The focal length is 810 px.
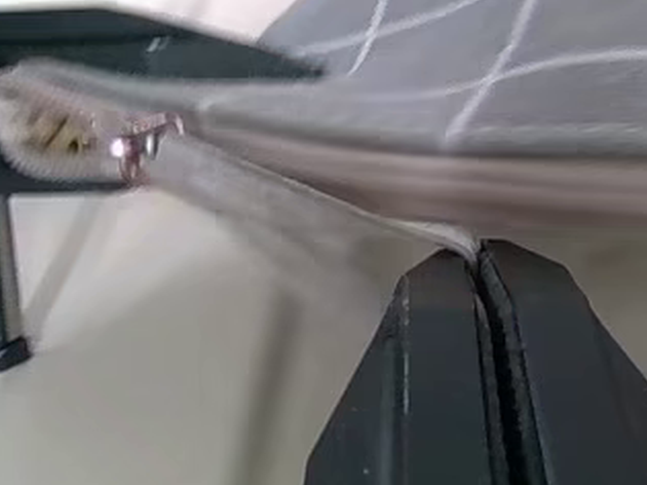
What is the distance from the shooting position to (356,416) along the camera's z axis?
0.066m

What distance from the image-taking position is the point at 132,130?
112mm

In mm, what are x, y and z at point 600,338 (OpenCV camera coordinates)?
(25, 9, 70)

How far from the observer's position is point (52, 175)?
13.6 centimetres

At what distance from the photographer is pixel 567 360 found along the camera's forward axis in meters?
0.066

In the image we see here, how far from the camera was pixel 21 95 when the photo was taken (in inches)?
5.05

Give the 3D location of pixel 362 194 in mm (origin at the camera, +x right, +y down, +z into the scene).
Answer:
(5, -6, 97)

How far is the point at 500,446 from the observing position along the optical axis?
60 mm

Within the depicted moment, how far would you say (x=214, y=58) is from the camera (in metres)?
0.140

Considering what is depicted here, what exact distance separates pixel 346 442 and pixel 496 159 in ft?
0.127

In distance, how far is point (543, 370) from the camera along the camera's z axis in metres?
0.065

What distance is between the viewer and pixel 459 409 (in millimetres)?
61

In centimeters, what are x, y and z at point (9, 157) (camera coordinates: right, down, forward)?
(-5.2, -1.4, 14.2)
